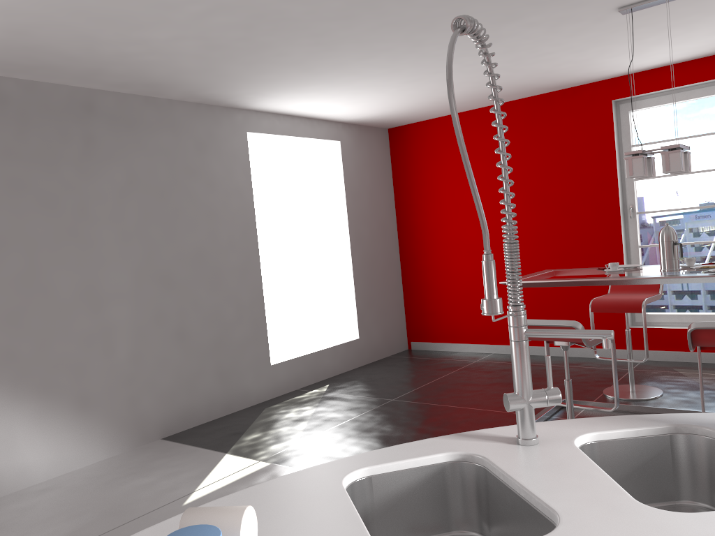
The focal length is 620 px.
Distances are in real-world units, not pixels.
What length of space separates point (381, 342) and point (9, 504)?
4052 mm

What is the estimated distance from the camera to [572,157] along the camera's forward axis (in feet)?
19.5

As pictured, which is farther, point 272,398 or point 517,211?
point 517,211

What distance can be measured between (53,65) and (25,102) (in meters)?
0.39

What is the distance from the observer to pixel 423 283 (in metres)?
7.11

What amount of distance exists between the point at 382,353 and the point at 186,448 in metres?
2.97

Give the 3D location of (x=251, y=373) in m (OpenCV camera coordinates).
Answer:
(-0.93, 0.92, 5.42)

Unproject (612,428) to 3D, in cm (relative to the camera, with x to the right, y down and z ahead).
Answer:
(59, 37, 143)

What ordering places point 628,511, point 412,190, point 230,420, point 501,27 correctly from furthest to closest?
point 412,190
point 230,420
point 501,27
point 628,511

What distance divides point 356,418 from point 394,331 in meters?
2.48

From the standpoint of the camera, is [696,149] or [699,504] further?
[696,149]

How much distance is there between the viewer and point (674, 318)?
5619 mm

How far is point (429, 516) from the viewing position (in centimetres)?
137

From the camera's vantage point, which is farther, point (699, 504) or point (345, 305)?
point (345, 305)

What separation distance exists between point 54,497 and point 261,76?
308cm

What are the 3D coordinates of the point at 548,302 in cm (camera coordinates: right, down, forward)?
(192, 35, 622)

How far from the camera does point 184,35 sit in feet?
11.4

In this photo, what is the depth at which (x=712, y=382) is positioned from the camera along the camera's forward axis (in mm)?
4792

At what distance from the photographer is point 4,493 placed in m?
3.81

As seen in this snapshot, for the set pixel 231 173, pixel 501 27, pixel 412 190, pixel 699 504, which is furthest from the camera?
pixel 412 190

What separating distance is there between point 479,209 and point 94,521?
3.01m

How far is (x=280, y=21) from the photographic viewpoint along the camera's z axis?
3.41m

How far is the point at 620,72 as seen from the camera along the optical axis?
5470 mm
